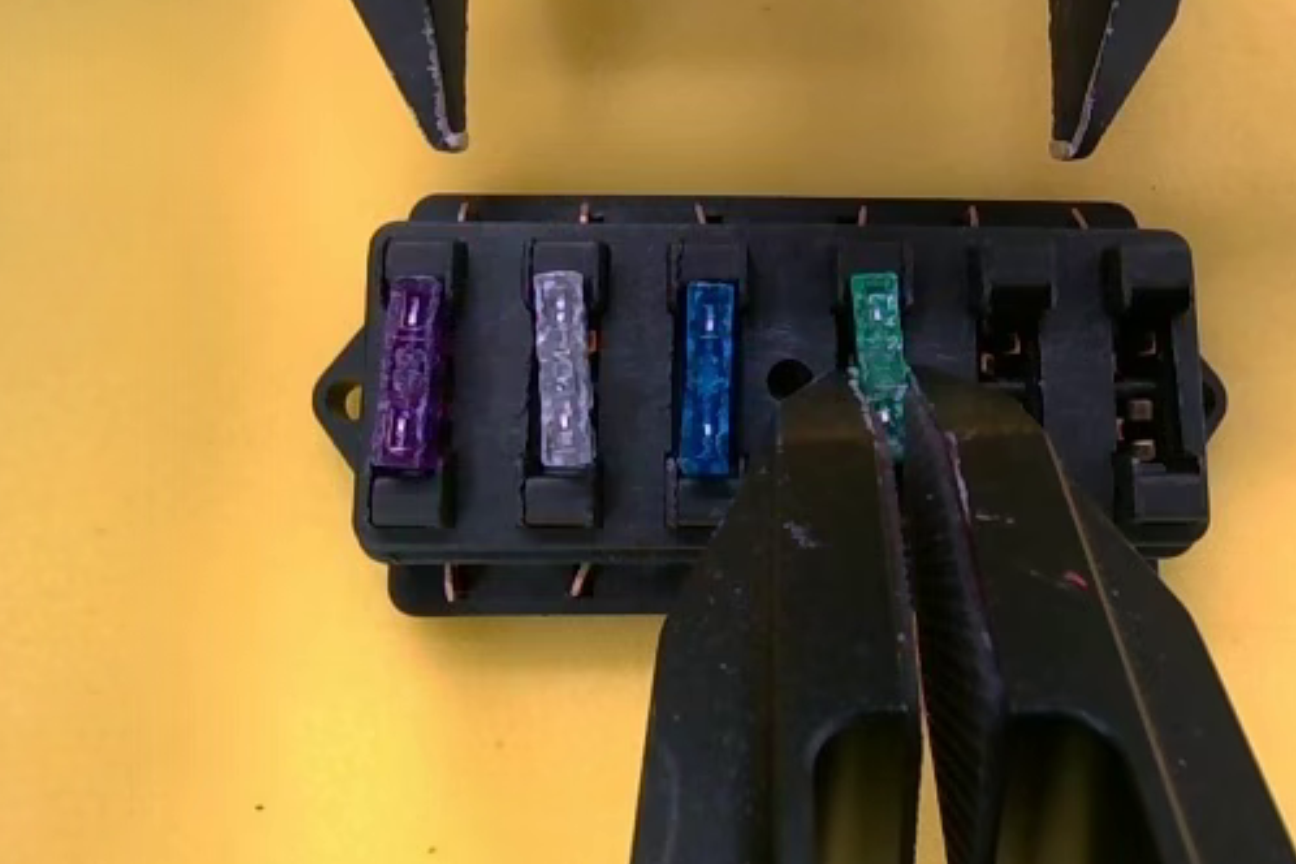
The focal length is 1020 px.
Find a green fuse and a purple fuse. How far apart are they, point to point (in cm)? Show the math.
Green fuse: at (880, 347), depth ≈ 10.5 cm
Purple fuse: at (407, 443), depth ≈ 10.6 cm
Offset in the image plane ≈ 5.0 cm
Depth offset = 10.6 - 10.5 = 0.1 cm
Straight-line distance = sqrt(offset in the image plane^2 + depth offset^2) = sqrt(5.0^2 + 0.1^2) = 5.0 cm
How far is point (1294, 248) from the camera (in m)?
0.14
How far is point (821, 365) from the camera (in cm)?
11.3
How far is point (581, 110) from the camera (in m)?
0.14
